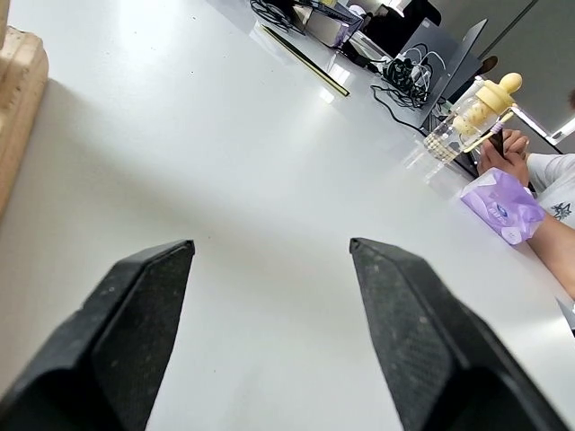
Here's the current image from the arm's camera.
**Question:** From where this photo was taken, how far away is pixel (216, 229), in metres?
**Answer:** ~0.167 metres

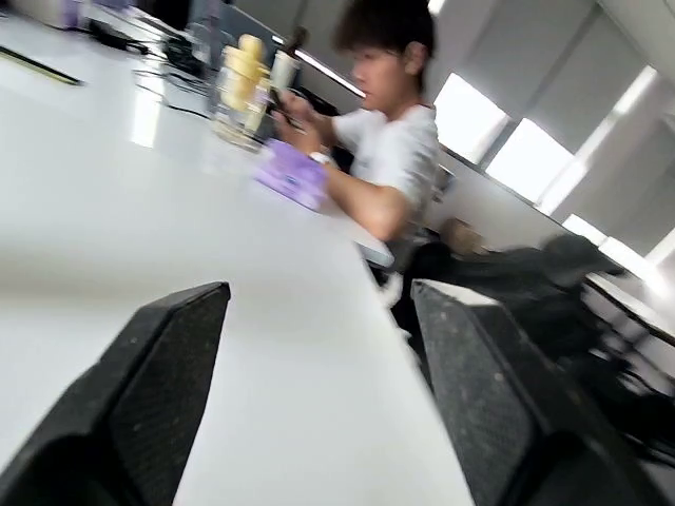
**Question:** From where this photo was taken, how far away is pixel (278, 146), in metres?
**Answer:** ~0.502 metres

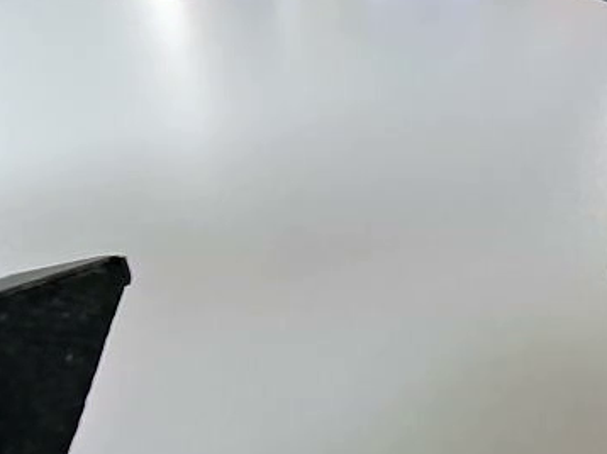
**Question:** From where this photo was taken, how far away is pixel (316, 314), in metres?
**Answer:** ~0.143 metres

